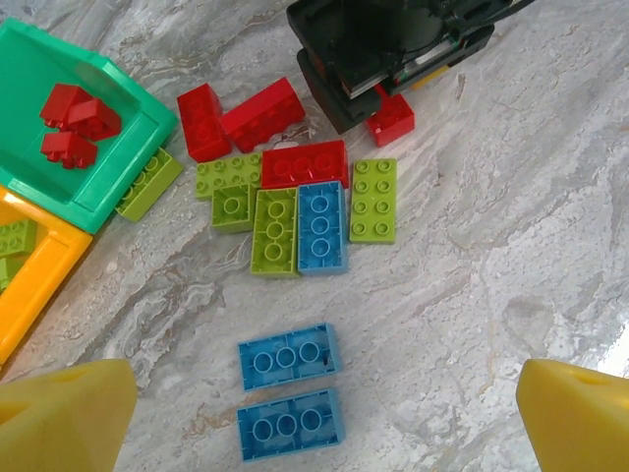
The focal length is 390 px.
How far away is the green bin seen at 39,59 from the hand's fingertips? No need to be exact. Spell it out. seventeen inches
